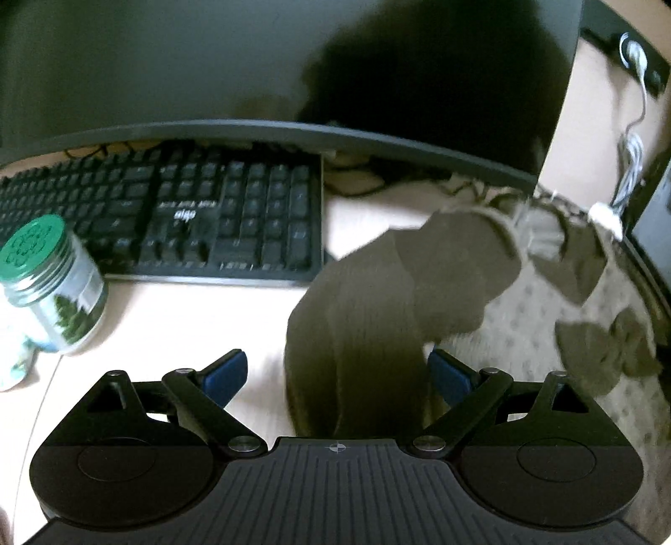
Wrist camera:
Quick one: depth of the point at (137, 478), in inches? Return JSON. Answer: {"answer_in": 1.6}
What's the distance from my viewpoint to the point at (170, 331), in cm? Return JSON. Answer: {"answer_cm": 18.1}
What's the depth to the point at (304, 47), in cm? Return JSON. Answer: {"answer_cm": 16.6}
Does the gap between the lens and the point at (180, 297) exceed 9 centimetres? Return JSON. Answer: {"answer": true}
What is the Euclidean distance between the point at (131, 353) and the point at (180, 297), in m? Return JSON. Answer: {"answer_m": 0.054}
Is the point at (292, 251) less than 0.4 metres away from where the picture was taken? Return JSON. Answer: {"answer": true}
